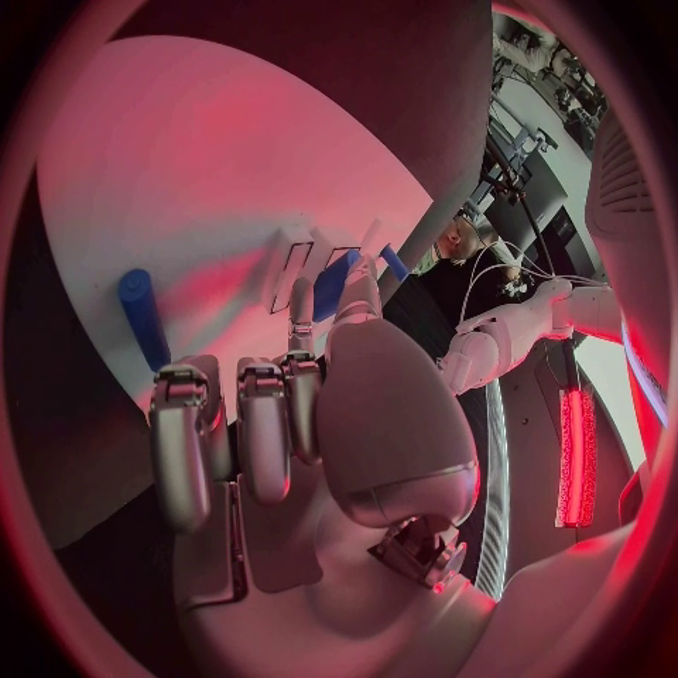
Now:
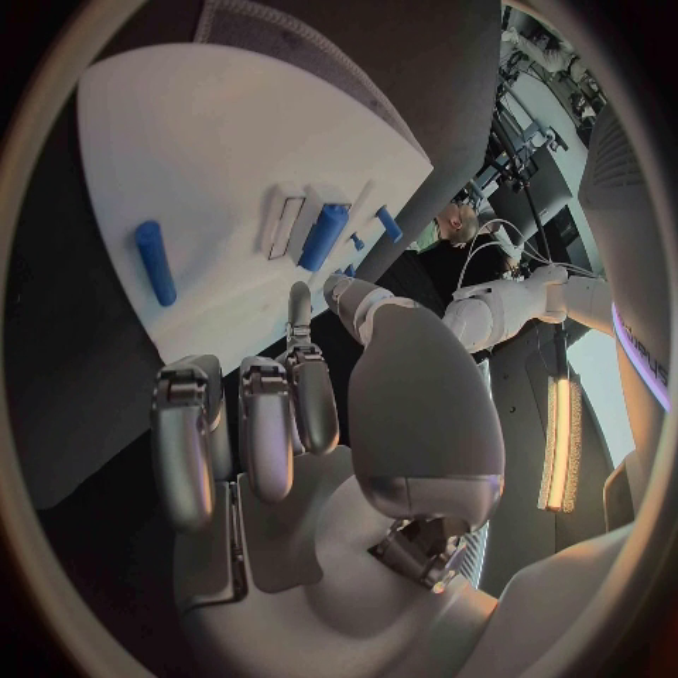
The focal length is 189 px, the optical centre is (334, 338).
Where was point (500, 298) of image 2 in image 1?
[506, 326]
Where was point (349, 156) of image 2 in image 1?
[346, 205]
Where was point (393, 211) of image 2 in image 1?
[396, 247]
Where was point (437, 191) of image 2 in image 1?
[437, 219]
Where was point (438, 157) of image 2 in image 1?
[436, 188]
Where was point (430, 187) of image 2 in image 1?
[430, 217]
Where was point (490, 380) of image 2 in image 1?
[501, 394]
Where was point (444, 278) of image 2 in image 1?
[447, 299]
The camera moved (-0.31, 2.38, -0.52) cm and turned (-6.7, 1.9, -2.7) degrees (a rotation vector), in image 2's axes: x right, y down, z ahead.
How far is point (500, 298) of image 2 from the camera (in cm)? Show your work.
Same point in image 1: (506, 326)
Lens distortion: too large to triangulate
Depth by eye ≈ 29.1 cm
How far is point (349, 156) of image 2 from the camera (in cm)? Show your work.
Same point in image 1: (346, 205)
Lens distortion: too large to triangulate
Depth by eye ≈ 13.2 cm
